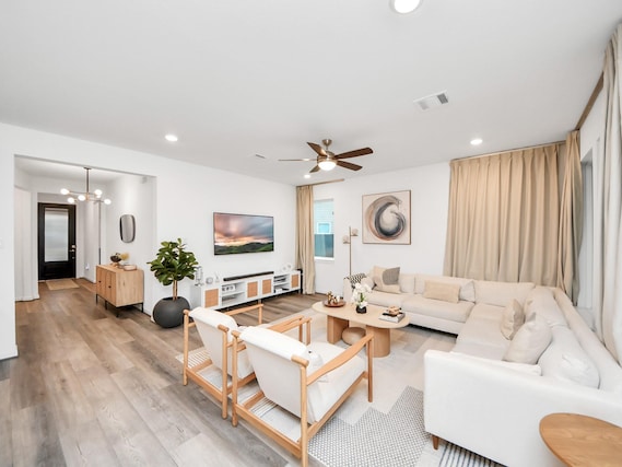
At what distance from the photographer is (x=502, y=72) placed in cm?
186

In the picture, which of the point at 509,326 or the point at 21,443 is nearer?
the point at 21,443

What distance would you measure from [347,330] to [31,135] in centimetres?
451

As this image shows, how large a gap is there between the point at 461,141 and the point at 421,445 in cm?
338

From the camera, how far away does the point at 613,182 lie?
1.41m

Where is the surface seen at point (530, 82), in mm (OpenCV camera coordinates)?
(1826, -1246, 1970)

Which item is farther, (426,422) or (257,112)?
(257,112)

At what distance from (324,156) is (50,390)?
344cm

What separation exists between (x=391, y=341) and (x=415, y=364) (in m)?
0.58

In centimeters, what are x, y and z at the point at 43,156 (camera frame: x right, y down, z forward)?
(-325, -93, 329)

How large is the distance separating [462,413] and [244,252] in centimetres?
457

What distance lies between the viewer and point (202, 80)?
2122 mm

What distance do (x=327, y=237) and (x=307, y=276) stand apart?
1.04 meters

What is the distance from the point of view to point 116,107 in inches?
103

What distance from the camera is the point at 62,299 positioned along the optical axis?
5661mm

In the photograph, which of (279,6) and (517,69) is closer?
(279,6)

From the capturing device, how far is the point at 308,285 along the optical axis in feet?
19.8

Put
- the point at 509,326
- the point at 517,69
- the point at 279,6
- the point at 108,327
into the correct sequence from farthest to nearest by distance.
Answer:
the point at 108,327 → the point at 509,326 → the point at 517,69 → the point at 279,6

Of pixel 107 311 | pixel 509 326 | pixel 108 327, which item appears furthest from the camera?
pixel 107 311

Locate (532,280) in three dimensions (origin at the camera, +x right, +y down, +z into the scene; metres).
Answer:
(3.16, 0.67, 3.37)

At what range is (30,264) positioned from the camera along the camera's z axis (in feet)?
18.7

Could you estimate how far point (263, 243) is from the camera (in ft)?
18.8

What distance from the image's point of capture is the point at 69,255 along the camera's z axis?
7.90 m
